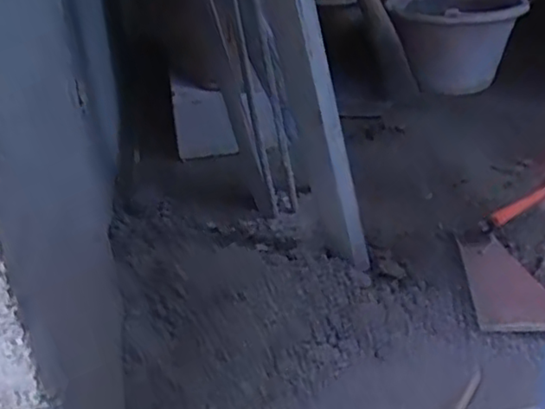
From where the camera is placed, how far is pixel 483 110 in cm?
120.5

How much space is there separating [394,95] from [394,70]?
46 millimetres

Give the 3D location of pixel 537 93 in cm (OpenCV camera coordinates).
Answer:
(48.3, -20.3, 122.1)

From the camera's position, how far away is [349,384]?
0.645 meters

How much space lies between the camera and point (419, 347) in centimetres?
68.3

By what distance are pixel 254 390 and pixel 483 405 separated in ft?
0.707

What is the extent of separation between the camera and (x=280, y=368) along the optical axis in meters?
0.651

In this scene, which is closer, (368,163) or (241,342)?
(241,342)

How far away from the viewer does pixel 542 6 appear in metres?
1.278

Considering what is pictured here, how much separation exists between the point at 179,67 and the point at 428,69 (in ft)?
1.588

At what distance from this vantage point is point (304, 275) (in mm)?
722

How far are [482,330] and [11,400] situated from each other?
0.511m

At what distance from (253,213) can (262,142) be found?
113 millimetres

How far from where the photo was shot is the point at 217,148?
107.1 cm

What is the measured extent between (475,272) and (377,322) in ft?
0.574

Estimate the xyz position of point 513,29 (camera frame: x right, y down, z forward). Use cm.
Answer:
(45.5, -33.2, 126.3)

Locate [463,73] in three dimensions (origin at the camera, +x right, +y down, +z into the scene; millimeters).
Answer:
(361, -249, 1263)

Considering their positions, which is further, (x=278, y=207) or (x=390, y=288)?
(x=278, y=207)

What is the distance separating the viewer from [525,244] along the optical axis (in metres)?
0.849

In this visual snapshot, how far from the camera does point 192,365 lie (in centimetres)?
65.0

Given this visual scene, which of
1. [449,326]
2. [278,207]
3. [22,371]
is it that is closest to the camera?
[22,371]

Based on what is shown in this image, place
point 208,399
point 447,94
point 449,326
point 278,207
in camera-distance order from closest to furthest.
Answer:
point 208,399
point 449,326
point 278,207
point 447,94

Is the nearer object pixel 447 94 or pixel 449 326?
pixel 449 326
